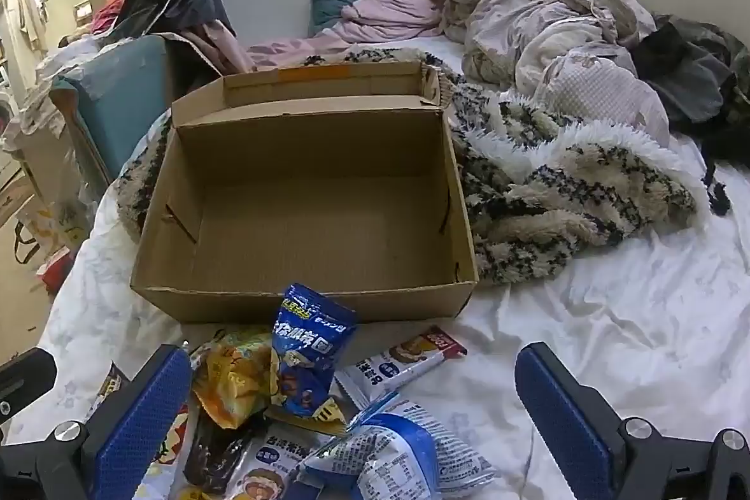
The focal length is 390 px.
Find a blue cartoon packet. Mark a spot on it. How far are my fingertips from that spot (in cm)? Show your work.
Where the fingertips would meet: pixel (357, 343), depth ≈ 12.9 cm
Blue cartoon packet: pixel (310, 353), depth ≈ 22.8 cm
Forward = object depth − fingertip depth = 22.8 − 12.9 = 9.9 cm
Right of the fingertips ≈ -2.8 cm
Down from the fingertips ≈ 3.5 cm
Distance = √(forward² + right² + down²) = √(9.9² + (-2.8)² + 3.5²) = 10.9 cm
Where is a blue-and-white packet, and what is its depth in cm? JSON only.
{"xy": [409, 468], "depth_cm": 19.9}
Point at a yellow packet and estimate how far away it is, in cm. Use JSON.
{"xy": [237, 379], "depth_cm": 26.0}
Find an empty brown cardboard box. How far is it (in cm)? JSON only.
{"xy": [307, 207], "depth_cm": 43.9}
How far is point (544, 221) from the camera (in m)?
0.35
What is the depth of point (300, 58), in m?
1.24
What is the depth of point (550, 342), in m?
0.30
